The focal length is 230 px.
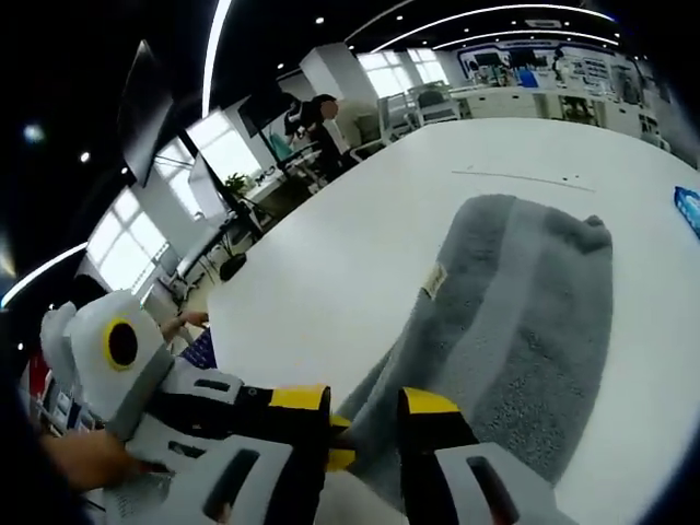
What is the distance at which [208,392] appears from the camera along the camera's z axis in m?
0.104

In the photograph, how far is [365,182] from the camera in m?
0.591

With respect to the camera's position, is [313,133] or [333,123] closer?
[333,123]

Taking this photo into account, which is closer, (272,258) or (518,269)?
(518,269)

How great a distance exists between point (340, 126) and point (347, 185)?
1.225 m

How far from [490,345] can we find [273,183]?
2.146 metres

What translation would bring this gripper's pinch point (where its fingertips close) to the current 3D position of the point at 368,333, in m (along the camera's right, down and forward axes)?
(-0.003, 0.000, 0.106)

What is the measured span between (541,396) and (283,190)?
2265mm

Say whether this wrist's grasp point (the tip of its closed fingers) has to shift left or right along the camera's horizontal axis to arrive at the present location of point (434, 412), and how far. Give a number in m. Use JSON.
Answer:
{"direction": "right", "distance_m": 0.022}

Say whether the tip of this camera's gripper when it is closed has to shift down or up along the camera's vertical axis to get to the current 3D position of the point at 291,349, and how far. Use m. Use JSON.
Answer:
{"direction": "down", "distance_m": 0.030}

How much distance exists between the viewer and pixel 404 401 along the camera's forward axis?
0.099 m

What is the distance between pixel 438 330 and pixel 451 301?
0.031 meters

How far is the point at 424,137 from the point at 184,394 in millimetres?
937

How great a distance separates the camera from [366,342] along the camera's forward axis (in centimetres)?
22.4

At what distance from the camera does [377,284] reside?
0.278m

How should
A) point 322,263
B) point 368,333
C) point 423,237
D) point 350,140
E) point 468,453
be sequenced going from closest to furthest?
point 468,453 → point 368,333 → point 423,237 → point 322,263 → point 350,140

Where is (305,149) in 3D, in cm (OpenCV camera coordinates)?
(-45.1, -108.7, 167.7)

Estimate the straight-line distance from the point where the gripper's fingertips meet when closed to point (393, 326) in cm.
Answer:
9.9

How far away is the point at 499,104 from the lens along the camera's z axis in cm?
145.4

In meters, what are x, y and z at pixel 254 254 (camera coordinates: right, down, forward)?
(-0.290, -0.068, 0.589)

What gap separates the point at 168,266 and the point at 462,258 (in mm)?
4714

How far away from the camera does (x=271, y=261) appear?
1.602 ft

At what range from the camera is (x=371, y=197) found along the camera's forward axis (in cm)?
48.8

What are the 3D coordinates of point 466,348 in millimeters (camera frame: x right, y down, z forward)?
(84, 55, 163)

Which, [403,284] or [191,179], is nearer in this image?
[403,284]

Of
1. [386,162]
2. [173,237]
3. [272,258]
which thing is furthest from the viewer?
[173,237]

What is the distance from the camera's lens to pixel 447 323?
0.605 feet
